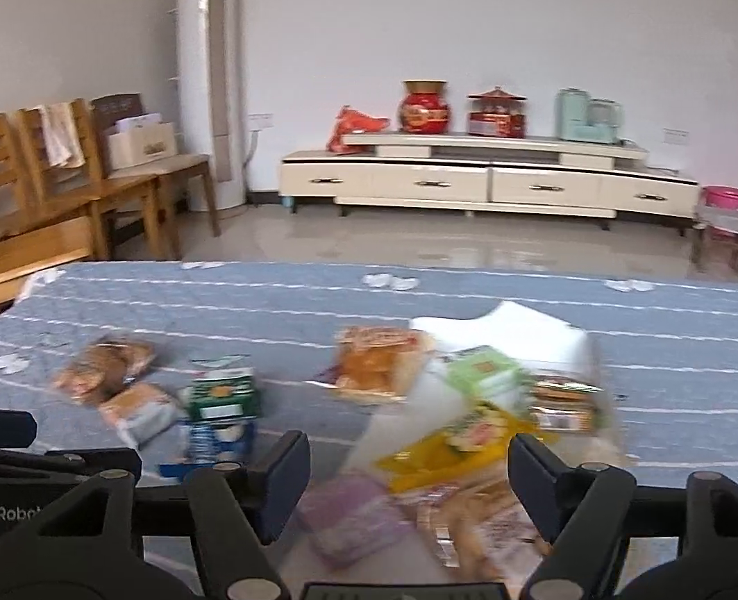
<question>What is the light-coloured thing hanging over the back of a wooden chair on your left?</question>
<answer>It is a light-coloured piece of cloth draped over the chair.</answer>
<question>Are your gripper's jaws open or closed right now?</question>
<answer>They are open</answer>
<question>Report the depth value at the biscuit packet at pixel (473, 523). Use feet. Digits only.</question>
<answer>0.7</answer>
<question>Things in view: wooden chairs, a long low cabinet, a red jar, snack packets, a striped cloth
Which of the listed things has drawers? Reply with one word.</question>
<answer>Cabinet</answer>
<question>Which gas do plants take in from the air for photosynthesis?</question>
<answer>Carbon dioxide</answer>
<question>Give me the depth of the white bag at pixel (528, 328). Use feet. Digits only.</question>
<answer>1.4</answer>
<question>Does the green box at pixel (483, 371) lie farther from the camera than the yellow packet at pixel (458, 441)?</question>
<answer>Yes.</answer>
